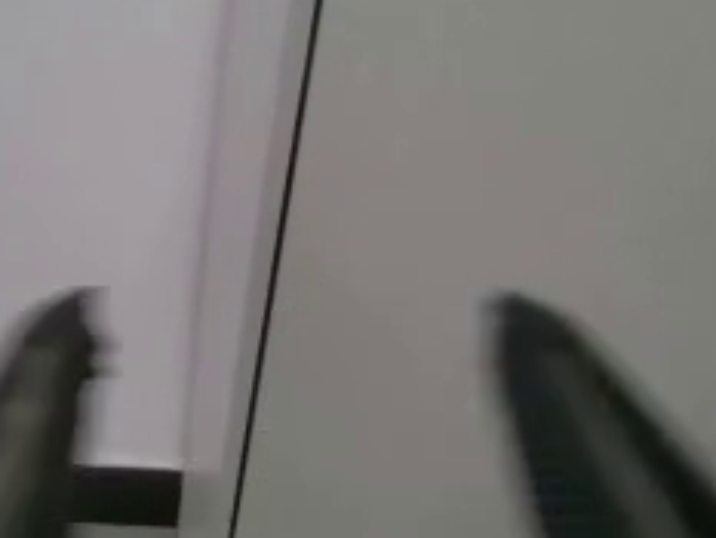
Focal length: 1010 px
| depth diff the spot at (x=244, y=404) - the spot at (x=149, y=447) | -15.8 in. |
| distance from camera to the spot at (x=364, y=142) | 17.2 in. |
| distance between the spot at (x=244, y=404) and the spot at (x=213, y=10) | 12.5 in. |
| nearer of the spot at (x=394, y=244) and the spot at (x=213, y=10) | The spot at (x=394, y=244). |
